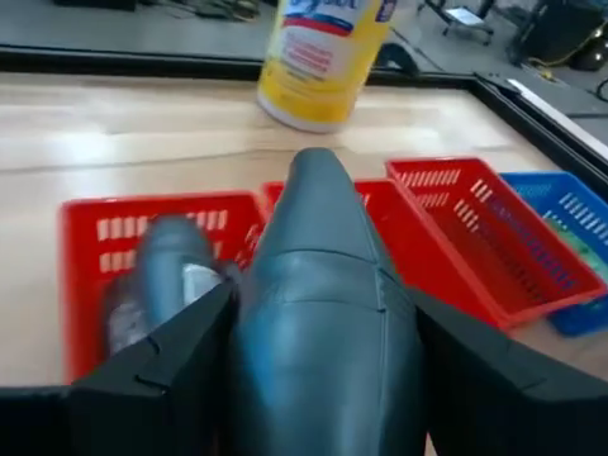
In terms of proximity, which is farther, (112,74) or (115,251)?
(112,74)

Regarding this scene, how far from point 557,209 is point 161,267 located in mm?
407

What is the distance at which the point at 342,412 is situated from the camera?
6.7 centimetres

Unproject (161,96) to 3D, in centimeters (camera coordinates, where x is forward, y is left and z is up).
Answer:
(39.8, 14.2, 13.0)

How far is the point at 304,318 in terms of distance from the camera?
76mm

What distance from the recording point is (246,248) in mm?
262

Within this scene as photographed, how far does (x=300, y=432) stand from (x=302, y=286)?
0.088 feet

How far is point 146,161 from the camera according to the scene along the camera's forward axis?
0.328 metres

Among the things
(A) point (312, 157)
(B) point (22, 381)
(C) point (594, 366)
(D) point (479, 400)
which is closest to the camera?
(D) point (479, 400)

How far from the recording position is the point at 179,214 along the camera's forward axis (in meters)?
0.232

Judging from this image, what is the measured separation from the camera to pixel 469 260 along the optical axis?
0.366 m

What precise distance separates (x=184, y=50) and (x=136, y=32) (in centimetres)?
6.0

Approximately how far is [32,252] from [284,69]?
0.897 feet

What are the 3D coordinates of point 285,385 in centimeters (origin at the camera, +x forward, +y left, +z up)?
(6.9, 0.3, -2.7)

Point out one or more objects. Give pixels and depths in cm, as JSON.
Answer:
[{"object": "grey tube", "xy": [312, 255], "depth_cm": 8.8}]

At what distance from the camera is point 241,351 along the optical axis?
79mm

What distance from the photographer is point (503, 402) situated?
63 mm

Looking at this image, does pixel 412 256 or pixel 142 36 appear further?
pixel 142 36
